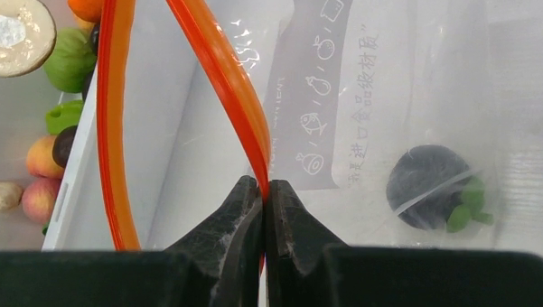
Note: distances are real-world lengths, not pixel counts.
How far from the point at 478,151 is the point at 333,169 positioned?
129mm

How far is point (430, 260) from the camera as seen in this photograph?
0.116 ft

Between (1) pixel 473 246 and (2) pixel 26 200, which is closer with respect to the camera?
(1) pixel 473 246

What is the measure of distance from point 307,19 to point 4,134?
478mm

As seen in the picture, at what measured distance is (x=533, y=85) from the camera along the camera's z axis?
305mm

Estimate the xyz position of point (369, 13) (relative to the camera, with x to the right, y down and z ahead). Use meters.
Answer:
(0.102, -0.145, 0.399)

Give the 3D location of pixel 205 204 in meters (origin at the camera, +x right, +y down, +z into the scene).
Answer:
(-0.079, 0.061, 0.471)

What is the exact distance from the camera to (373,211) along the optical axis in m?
0.362

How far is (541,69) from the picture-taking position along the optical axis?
303mm

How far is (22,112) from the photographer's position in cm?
59.3

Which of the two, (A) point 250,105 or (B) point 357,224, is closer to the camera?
(A) point 250,105

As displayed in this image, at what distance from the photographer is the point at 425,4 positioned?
36.5 cm

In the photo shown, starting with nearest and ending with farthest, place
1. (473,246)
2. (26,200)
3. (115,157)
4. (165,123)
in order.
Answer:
(115,157) < (473,246) < (165,123) < (26,200)

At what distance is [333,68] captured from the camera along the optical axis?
412mm

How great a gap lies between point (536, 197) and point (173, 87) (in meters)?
0.387

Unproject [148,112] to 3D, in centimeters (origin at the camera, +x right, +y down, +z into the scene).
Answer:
(-14.2, -4.8, 44.9)

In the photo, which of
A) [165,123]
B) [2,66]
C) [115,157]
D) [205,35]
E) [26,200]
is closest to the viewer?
[205,35]

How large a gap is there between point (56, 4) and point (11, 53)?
0.291 meters

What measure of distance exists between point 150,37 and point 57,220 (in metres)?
0.213

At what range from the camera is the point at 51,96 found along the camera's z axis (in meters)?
0.630

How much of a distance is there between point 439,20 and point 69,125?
52.1 centimetres

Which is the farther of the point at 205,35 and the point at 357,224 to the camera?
the point at 357,224

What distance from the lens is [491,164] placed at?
0.312 metres
